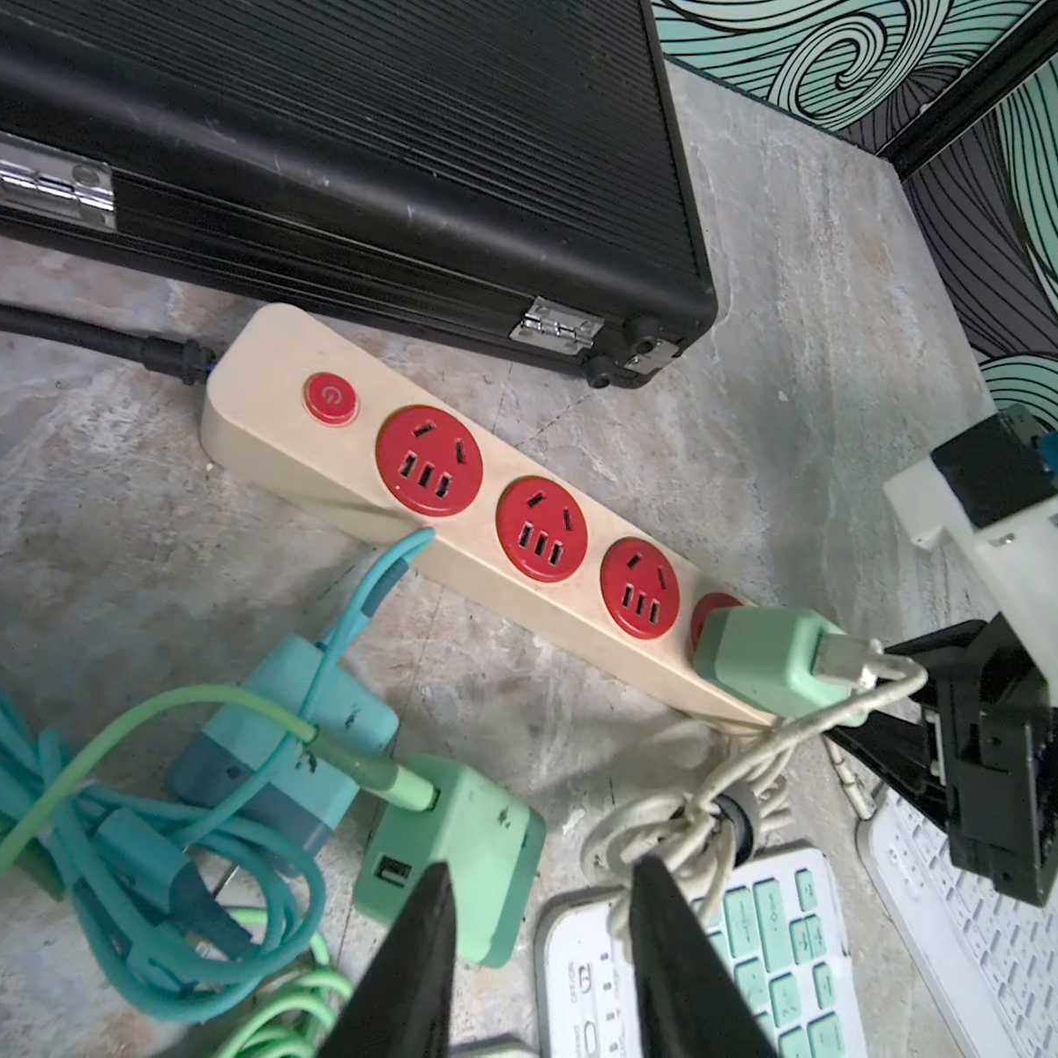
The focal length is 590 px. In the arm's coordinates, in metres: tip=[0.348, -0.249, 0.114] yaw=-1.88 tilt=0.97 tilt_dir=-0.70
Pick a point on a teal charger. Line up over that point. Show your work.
Teal charger: pixel (318, 791)
Where the gripper would land: (406, 851)
Offset right in the picture ≈ -0.023 m
Offset up in the picture ≈ 0.014 m
Picture right, in the arm's axes = (cos(yaw), sin(yaw)) = (cos(-1.88), sin(-1.88)) = (-0.304, -0.953)
Picture up, in the arm's axes = (-sin(yaw), cos(yaw)) = (0.953, -0.304)
Move = offset right × picture right + offset up × picture up = -0.023 × (-0.304, -0.953) + 0.014 × (0.953, -0.304) = (0.020, 0.018) m
Target = tip + move = (0.348, -0.249) + (0.020, 0.018) = (0.368, -0.231) m
Distance to move = √(0.020² + 0.018²) = 0.027 m
Lined up before moving (within 0.02 m)? 0.027 ≥ 0.02, so no
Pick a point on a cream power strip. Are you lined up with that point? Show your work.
Cream power strip: pixel (443, 514)
Where the gripper would land: (406, 851)
Offset right in the picture ≈ 0.003 m
Offset up in the picture ≈ 0.091 m
Picture right, in the arm's axes = (cos(yaw), sin(yaw)) = (cos(-1.88), sin(-1.88)) = (-0.304, -0.953)
Picture up, in the arm's axes = (-sin(yaw), cos(yaw)) = (0.953, -0.304)
Move = offset right × picture right + offset up × picture up = 0.003 × (-0.304, -0.953) + 0.091 × (0.953, -0.304) = (0.086, -0.031) m
Target = tip + move = (0.348, -0.249) + (0.086, -0.031) = (0.434, -0.280) m
Distance to move = √(0.086² + (-0.031)²) = 0.091 m
Lined up (within 0.02 m)? 0.091 ≥ 0.02, so no
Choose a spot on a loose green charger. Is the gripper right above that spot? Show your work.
Loose green charger: pixel (469, 852)
Where the gripper would land: (406, 851)
Offset right in the picture ≈ 0.015 m
Offset up in the picture ≈ -0.001 m
Picture right, in the arm's axes = (cos(yaw), sin(yaw)) = (cos(-1.88), sin(-1.88)) = (-0.304, -0.953)
Picture up, in the arm's axes = (-sin(yaw), cos(yaw)) = (0.953, -0.304)
Move = offset right × picture right + offset up × picture up = 0.015 × (-0.304, -0.953) + (-0.001) × (0.953, -0.304) = (-0.006, -0.014) m
Target = tip + move = (0.348, -0.249) + (-0.006, -0.014) = (0.342, -0.263) m
Distance to move = √((-0.006)² + (-0.014)²) = 0.015 m
Lined up (within 0.02 m)? 0.015 < 0.02, so yes
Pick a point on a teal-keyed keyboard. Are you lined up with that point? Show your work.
Teal-keyed keyboard: pixel (771, 927)
Where the gripper would land: (406, 851)
Offset right in the picture ≈ 0.161 m
Offset up in the picture ≈ -0.033 m
Picture right, in the arm's axes = (cos(yaw), sin(yaw)) = (cos(-1.88), sin(-1.88)) = (-0.304, -0.953)
Picture up, in the arm's axes = (-sin(yaw), cos(yaw)) = (0.953, -0.304)
Move = offset right × picture right + offset up × picture up = 0.161 × (-0.304, -0.953) + (-0.033) × (0.953, -0.304) = (-0.080, -0.143) m
Target = tip + move = (0.348, -0.249) + (-0.080, -0.143) = (0.268, -0.392) m
Distance to move = √((-0.080)² + (-0.143)²) = 0.164 m
Lined up (within 0.02 m)? 0.164 ≥ 0.02, so no
